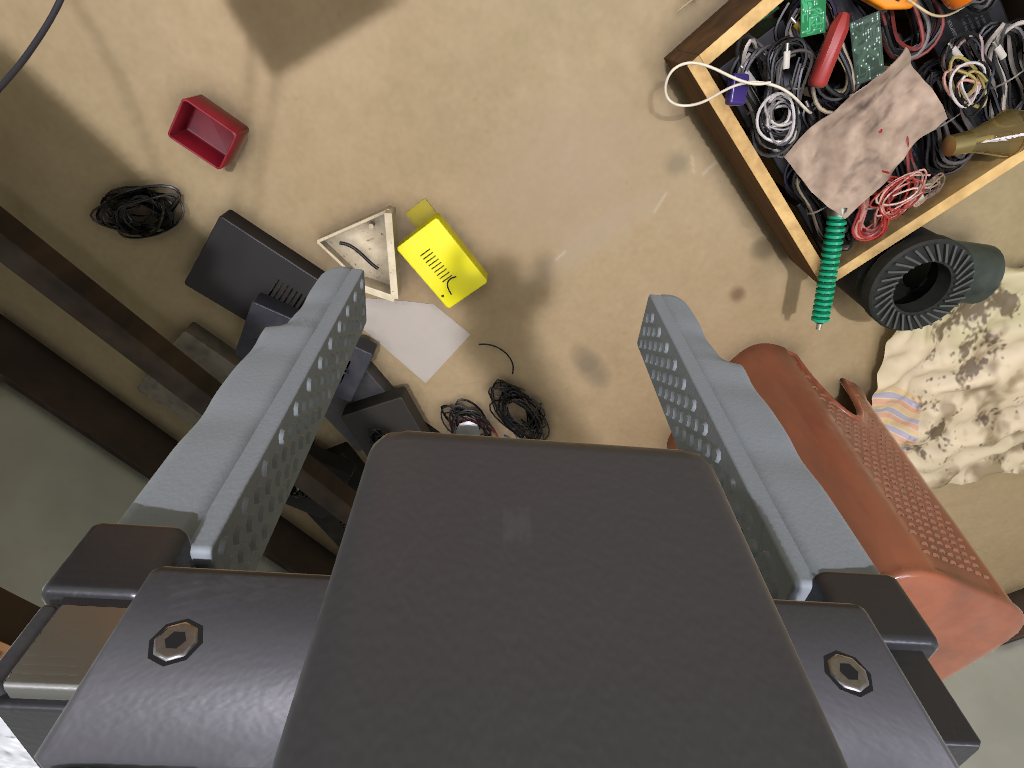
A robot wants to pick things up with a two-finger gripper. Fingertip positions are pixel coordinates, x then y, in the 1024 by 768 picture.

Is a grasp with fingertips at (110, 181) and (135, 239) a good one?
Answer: Yes

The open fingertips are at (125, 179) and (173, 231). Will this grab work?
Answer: Yes

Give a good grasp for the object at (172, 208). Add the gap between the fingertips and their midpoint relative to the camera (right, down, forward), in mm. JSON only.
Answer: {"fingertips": [[127, 179], [153, 239]], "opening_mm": 90, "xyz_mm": [-563, -264, 865]}

